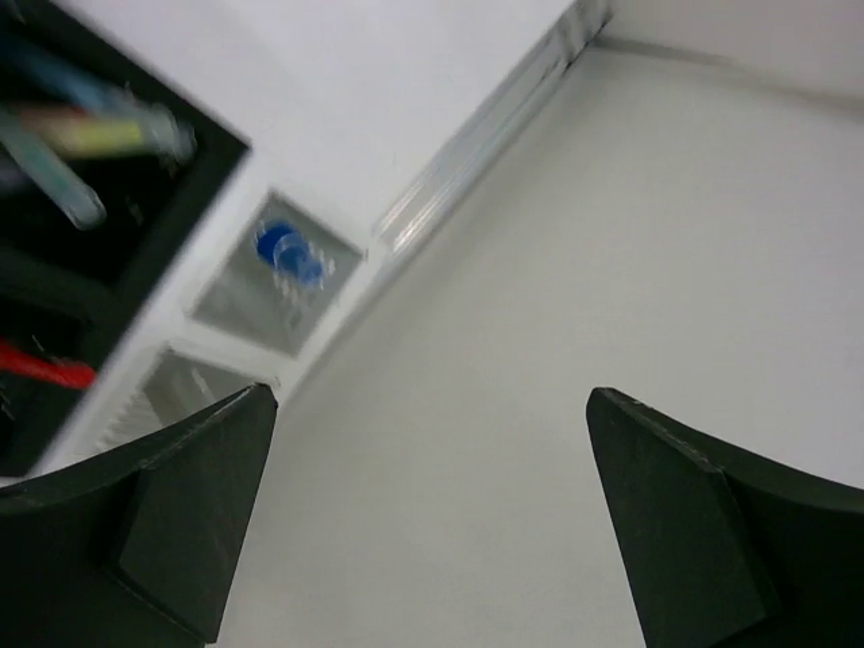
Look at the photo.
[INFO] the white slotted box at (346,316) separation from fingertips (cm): 18.3
